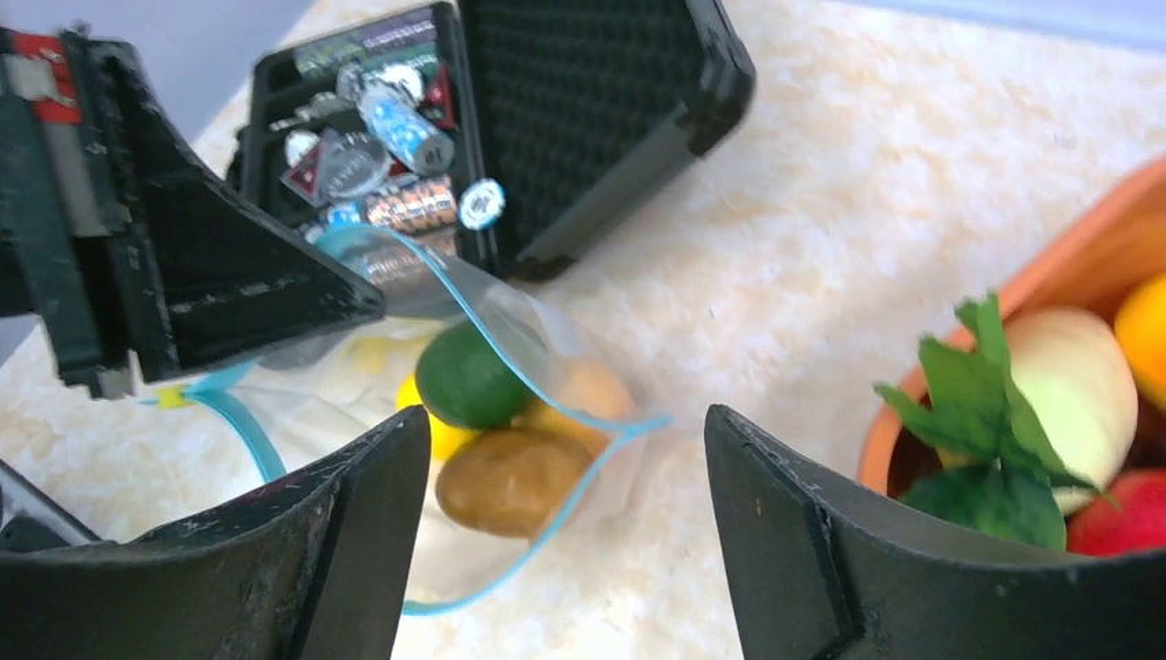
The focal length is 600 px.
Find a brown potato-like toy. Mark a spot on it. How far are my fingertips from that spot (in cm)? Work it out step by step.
Where the fingertips would meet: at (567, 416), depth ≈ 14.9 cm
Brown potato-like toy: at (508, 480), depth ≈ 29.5 cm
Ahead = object depth - fingertip depth = 29.5 - 14.9 = 14.6 cm
Right of the fingertips ≈ -3.3 cm
Down from the fingertips ≈ 5.2 cm
Distance = √(ahead² + right² + down²) = √(14.6² + (-3.3)² + 5.2²) = 15.8 cm
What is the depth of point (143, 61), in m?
0.618
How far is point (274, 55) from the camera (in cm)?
57.7
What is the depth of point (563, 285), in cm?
47.7
